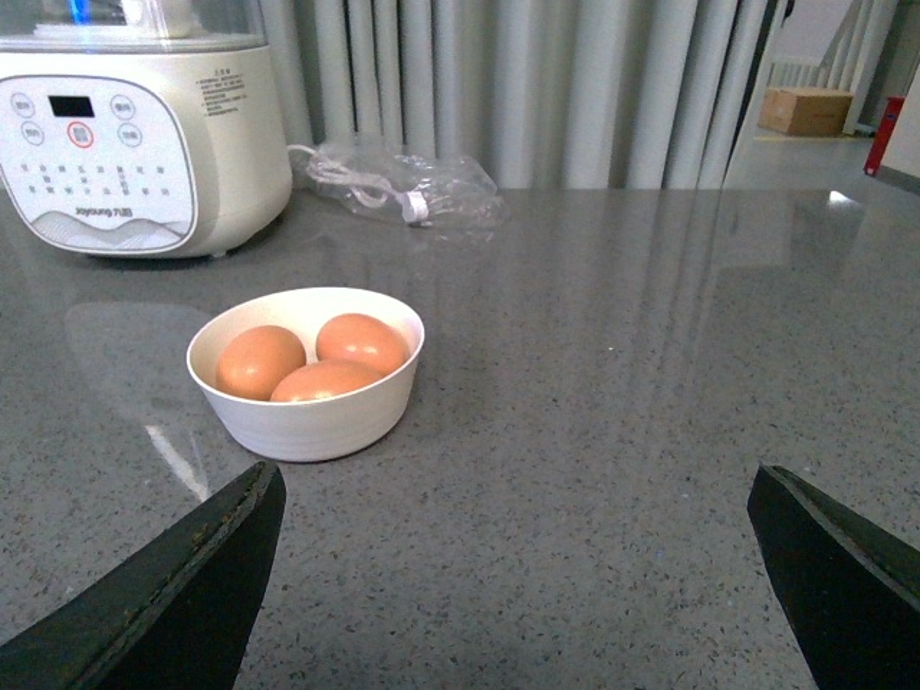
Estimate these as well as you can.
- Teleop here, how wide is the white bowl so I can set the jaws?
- roughly 10.3 cm
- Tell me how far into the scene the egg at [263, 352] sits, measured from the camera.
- roughly 28.8 cm
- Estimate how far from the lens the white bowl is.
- roughly 25.6 cm
